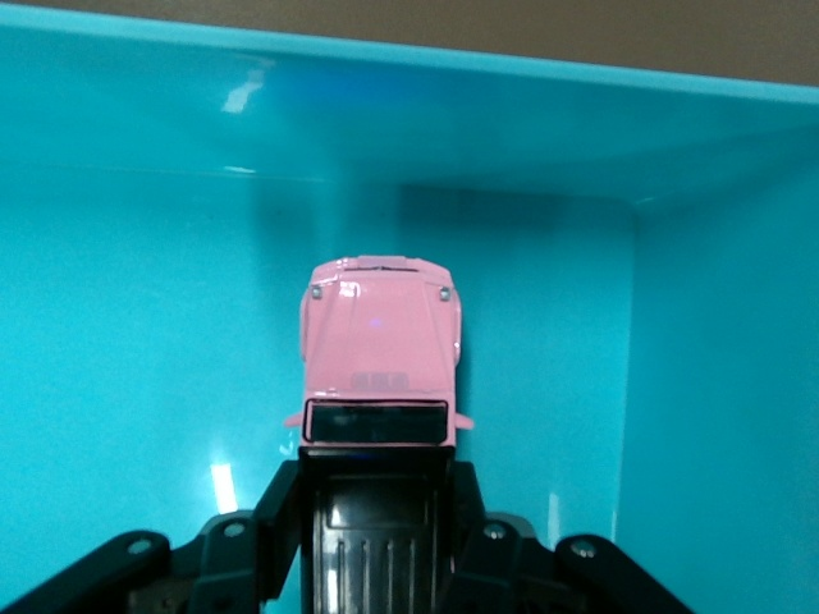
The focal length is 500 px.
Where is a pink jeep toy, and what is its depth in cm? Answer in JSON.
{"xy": [379, 314], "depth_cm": 16.4}
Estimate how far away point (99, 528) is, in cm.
21.9
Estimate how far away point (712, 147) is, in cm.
16.9
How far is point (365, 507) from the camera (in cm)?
15.0
